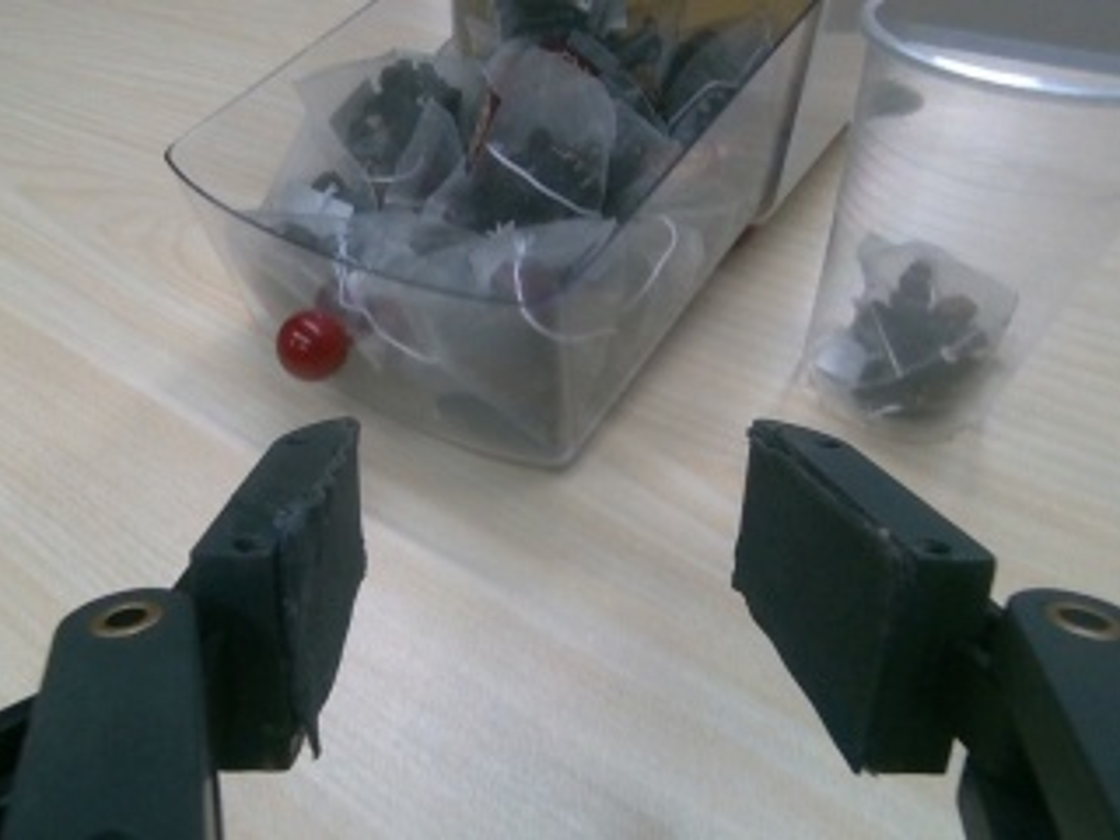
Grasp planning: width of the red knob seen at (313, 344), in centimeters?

1.8 cm

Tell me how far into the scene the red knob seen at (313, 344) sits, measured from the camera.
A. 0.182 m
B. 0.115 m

A.

